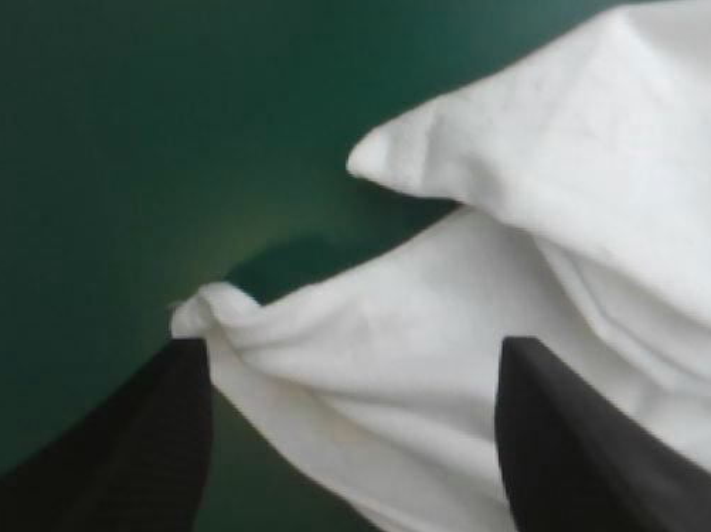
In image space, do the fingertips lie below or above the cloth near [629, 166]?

Below.

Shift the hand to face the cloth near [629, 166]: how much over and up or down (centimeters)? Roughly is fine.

6 centimetres to the right; 3 centimetres up.

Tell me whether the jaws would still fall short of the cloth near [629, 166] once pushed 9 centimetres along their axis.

No.

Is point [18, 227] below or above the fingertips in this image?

Above.

